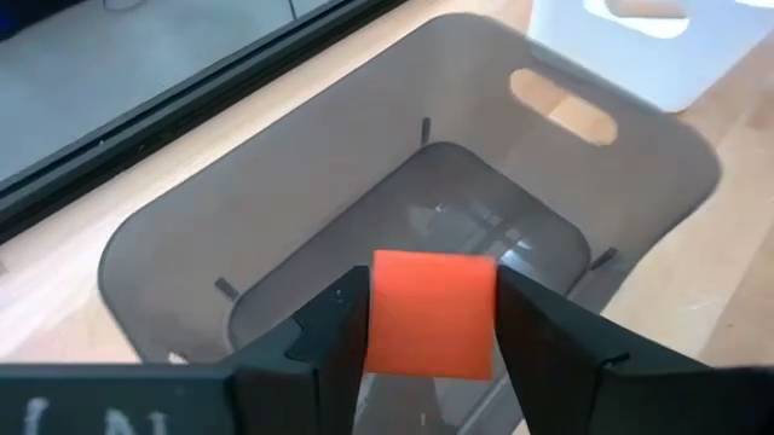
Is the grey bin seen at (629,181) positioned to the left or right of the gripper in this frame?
right
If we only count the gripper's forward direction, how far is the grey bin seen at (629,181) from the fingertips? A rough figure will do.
7 centimeters
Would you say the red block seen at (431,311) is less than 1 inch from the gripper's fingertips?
yes
